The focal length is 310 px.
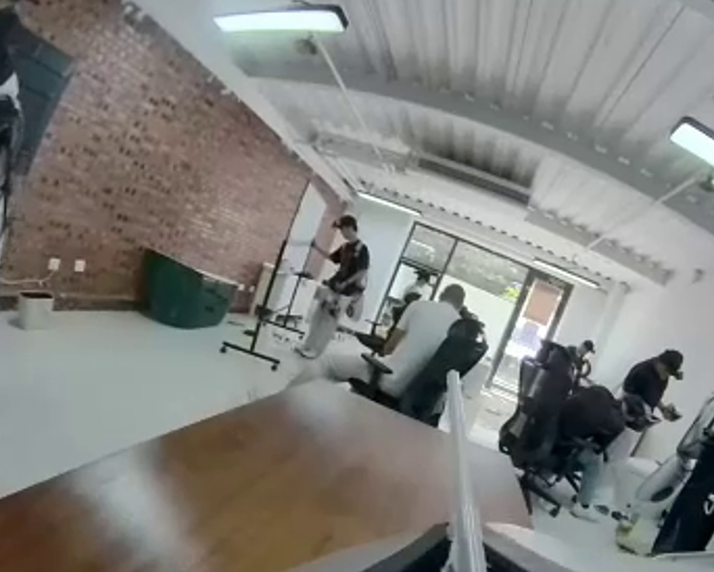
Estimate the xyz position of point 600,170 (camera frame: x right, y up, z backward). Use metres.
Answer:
(2.142, 1.231, -2.401)

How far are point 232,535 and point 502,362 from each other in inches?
197.41

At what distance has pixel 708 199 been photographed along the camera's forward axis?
1.87 metres

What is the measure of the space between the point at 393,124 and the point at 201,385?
3620mm

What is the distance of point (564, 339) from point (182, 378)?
16.666ft

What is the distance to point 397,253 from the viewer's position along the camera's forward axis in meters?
5.33

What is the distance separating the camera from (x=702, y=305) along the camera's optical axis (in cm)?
256.7

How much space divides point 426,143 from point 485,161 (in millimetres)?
810

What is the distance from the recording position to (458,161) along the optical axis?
4.25 m

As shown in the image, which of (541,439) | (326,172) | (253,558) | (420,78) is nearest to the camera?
(253,558)

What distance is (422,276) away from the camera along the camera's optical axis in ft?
15.20

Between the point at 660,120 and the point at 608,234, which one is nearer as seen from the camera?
the point at 660,120

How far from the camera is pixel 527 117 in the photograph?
2.67 meters

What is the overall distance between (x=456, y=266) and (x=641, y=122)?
3411mm

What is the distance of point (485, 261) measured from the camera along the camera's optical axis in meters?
4.84

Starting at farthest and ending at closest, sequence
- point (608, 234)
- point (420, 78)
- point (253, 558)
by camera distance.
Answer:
point (608, 234)
point (420, 78)
point (253, 558)

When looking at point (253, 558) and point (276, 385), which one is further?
point (276, 385)

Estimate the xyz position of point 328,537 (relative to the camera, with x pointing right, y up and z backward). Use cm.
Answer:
(-5.5, -30.0, -32.3)

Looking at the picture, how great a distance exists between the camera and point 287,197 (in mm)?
5187

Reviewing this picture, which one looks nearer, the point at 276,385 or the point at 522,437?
the point at 522,437

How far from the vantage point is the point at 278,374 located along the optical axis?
3.09 m

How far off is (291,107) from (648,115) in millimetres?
4166

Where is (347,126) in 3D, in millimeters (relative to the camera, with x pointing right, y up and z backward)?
(-214, 2252, -4572)
